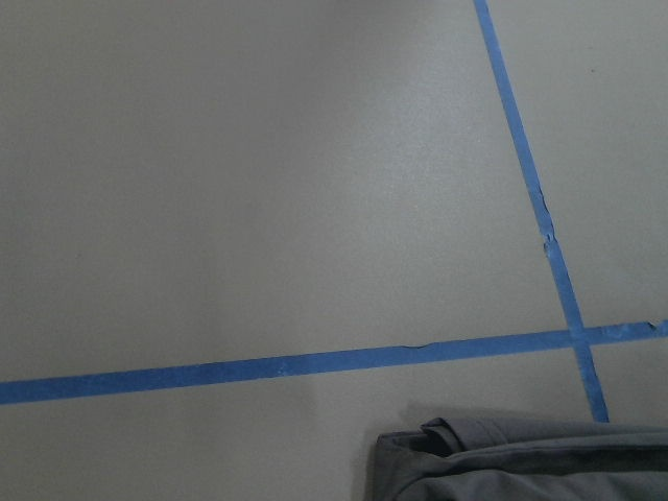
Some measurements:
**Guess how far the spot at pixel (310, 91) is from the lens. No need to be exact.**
31 centimetres.

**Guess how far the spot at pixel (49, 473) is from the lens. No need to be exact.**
21 centimetres.

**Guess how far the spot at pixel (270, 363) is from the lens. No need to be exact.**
24 centimetres.

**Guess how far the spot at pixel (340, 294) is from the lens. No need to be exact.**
26 centimetres.

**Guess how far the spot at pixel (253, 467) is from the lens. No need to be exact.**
23 centimetres.

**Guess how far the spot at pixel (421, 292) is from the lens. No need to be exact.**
27 centimetres.

